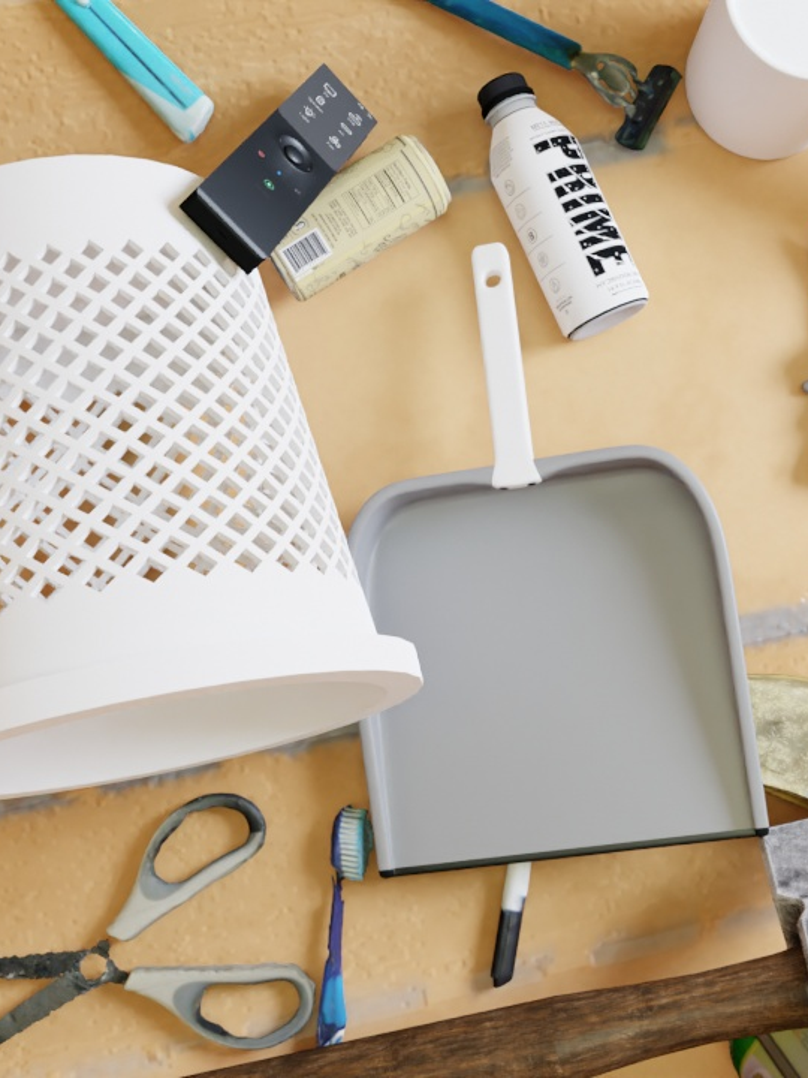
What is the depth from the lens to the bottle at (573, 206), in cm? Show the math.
Edge pixels: (497, 76), (613, 326)
Real size across the line of sight: about 12.0 cm
Apparent size = sqrt((613 - 497)^2 + (326 - 76)^2) = 276 px
Focal length: about 1370 px
Depth = focal length * real size / apparent size = 1370 * 12.0 / 276 = 59.6 cm
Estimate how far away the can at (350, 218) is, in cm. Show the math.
Edge pixels: (274, 266), (436, 164)
Real size across the line of sight: about 8.3 cm
Apparent size = sqrt((436 - 274)^2 + (266 - 164)^2) = 191 px
Depth = focal length * real size / apparent size = 1370 * 8.3 / 191 = 59.5 cm
